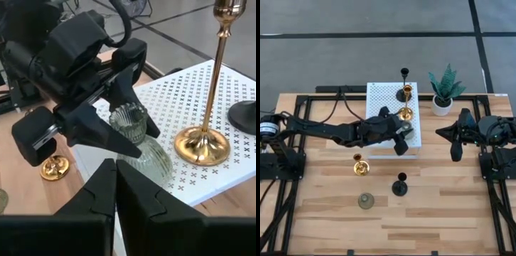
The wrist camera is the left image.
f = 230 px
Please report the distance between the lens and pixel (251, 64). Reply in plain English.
Pixel (251, 64) sits about 2.413 metres away.

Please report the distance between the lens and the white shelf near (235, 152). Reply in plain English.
The white shelf near (235, 152) sits about 0.313 metres away.

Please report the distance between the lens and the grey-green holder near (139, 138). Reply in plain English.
The grey-green holder near (139, 138) sits about 0.238 metres away.

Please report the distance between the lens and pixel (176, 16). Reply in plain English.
Pixel (176, 16) sits about 3.544 metres away.

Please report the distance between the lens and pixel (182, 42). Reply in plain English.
Pixel (182, 42) sits about 2.918 metres away.

